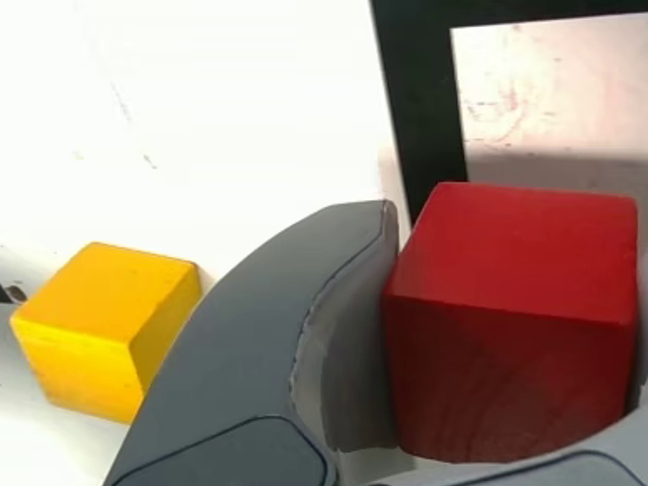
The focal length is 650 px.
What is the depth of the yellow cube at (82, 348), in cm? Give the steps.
Actual size ≈ 5.6 cm
Endpoints: (52, 403), (137, 251)
Size in the image = √((137 − 52)² + (403 − 251)²) = 174 px
Distance = focal length × actual size / size in the image = 650 × 5.6 / 174 = 20.9 cm
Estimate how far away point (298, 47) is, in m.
0.159
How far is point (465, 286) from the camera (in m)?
0.104
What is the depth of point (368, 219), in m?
0.110
